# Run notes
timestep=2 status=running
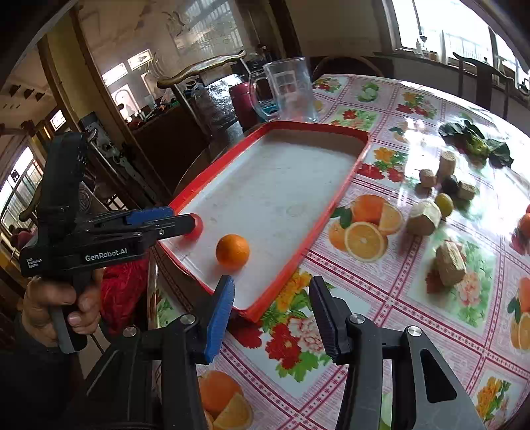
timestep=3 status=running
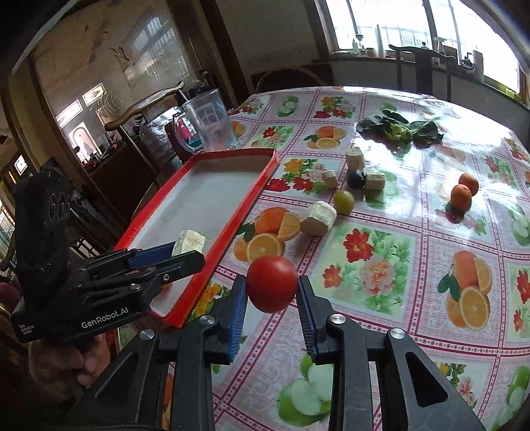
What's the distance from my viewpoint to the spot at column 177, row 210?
~13.3 inches

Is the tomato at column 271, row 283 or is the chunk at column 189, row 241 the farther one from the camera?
the chunk

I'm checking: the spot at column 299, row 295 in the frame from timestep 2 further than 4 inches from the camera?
yes

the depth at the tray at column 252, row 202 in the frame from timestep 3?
~10.9 inches

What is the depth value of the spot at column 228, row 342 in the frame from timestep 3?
~2.7 inches

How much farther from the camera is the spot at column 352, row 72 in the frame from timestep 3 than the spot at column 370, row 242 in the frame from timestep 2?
36.5 inches

